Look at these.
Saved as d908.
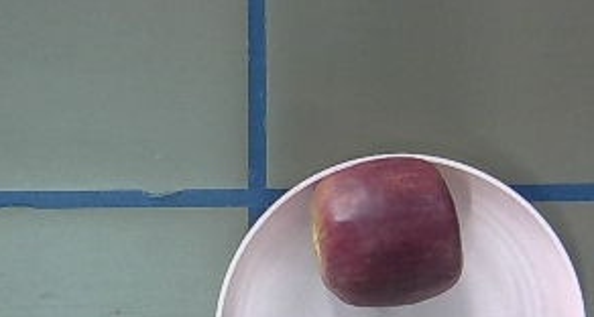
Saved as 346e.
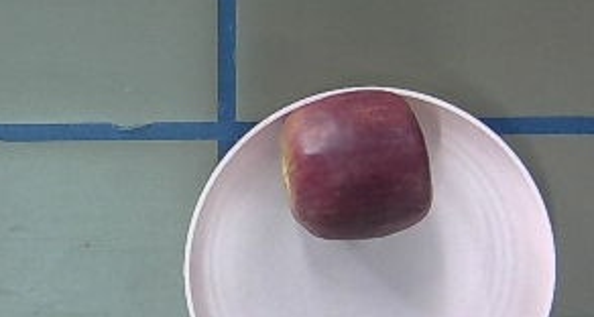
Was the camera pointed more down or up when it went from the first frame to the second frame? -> down
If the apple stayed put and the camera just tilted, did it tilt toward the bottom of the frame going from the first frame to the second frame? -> yes
